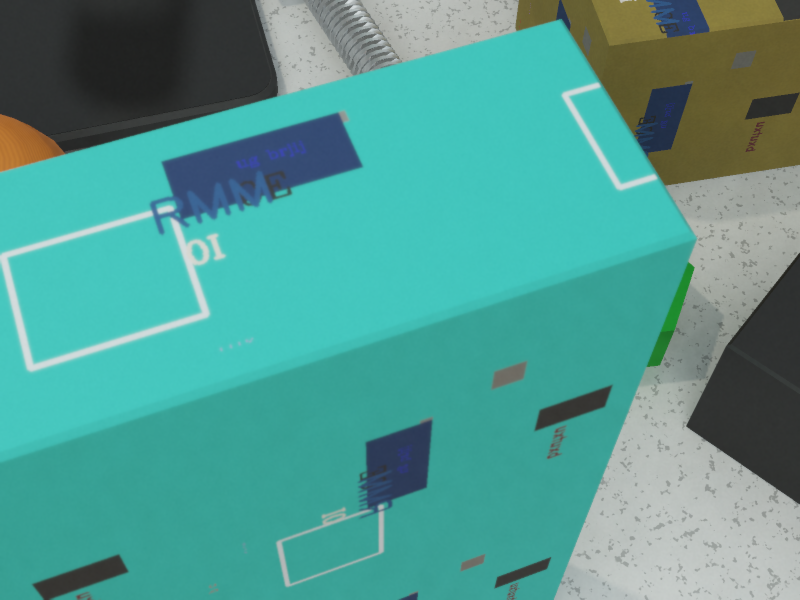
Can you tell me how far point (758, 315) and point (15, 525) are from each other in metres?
0.208

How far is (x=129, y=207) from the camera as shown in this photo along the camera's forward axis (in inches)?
5.59

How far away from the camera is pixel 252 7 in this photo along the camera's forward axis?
1.322 feet

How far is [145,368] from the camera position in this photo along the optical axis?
0.131 meters

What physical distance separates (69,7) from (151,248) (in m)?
0.291

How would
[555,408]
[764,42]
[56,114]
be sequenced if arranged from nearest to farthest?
[555,408], [764,42], [56,114]

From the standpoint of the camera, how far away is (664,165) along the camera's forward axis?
14.36 inches

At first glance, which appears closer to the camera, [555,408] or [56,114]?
[555,408]

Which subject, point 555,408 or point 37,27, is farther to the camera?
point 37,27

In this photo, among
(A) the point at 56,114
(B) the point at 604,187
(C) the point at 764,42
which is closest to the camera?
(B) the point at 604,187

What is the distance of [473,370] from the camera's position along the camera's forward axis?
14.9cm

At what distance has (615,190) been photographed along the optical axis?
14.4 cm

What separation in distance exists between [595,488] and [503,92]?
83mm

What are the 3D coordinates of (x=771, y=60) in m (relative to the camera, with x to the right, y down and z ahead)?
(0.104, -0.067, 0.332)

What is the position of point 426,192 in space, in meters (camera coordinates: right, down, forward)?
(0.003, -0.013, 0.144)

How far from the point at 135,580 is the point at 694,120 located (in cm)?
23.9

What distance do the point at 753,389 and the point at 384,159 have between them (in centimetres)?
17.9

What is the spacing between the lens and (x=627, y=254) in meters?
0.140

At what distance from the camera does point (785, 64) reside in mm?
334

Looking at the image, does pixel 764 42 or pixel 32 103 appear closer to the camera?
pixel 764 42

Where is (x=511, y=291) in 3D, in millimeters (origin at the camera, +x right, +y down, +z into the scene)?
(13, -1, 137)

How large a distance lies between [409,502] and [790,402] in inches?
5.72

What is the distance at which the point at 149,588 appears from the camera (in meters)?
0.169
